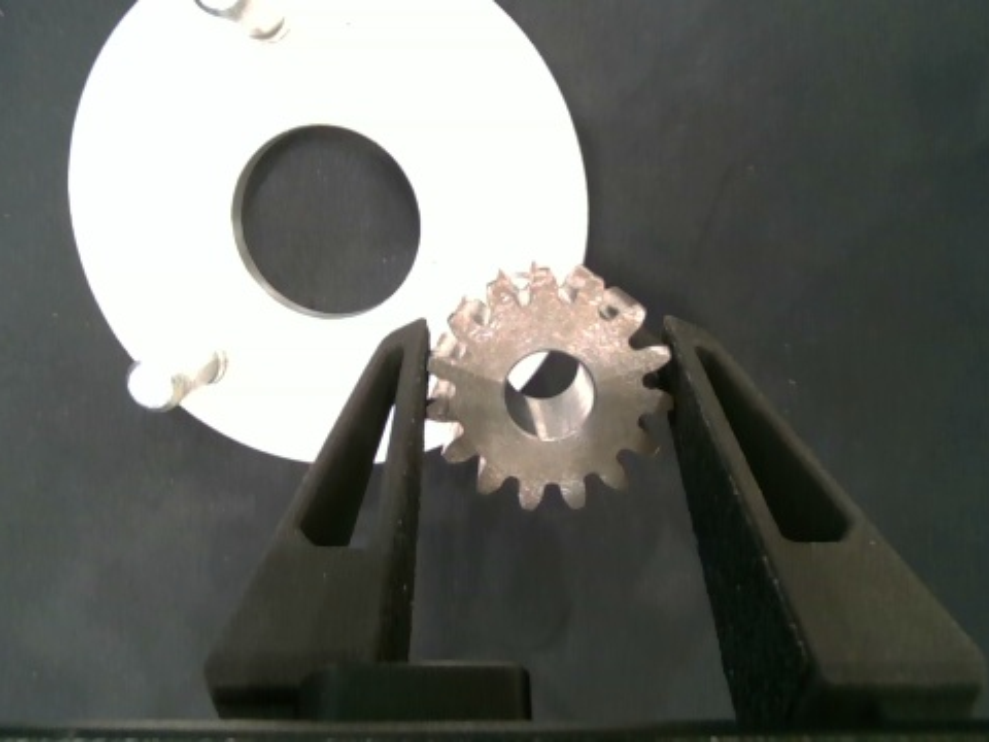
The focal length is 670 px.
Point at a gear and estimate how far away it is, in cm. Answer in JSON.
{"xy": [547, 442], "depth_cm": 11.2}
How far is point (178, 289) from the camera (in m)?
0.19
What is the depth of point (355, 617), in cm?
6.8
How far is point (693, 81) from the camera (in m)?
0.17
